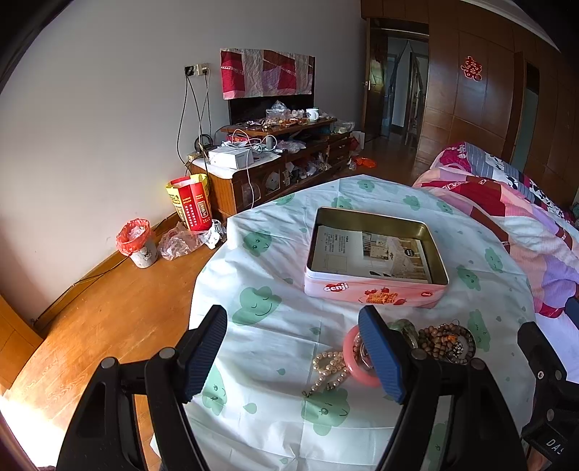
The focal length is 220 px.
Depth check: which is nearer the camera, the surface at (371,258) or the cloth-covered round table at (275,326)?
The cloth-covered round table at (275,326).
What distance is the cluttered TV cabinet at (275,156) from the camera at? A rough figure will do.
121 centimetres.
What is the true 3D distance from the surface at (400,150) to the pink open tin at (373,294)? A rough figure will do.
363 centimetres.
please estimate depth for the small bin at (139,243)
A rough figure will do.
100 centimetres.
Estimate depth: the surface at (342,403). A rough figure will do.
17 centimetres.
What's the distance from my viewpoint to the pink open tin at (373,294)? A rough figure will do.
27 centimetres.
